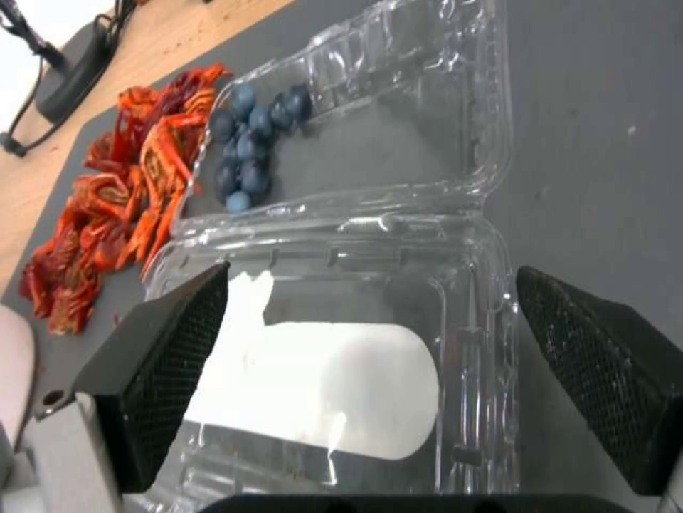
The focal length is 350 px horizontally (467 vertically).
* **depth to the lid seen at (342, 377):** 16.3 cm
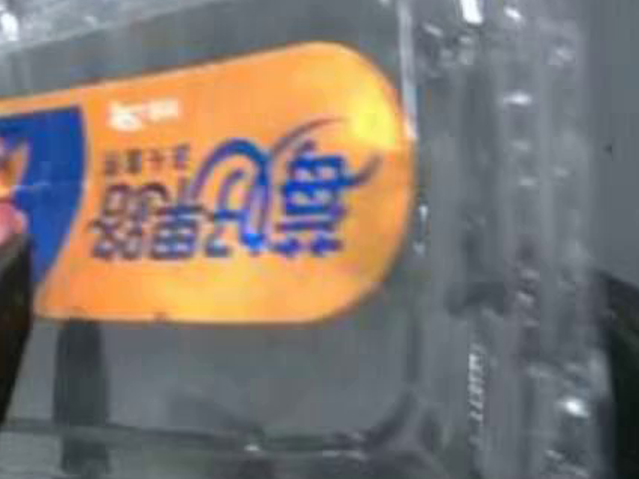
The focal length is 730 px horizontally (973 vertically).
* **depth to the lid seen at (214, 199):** 15.3 cm
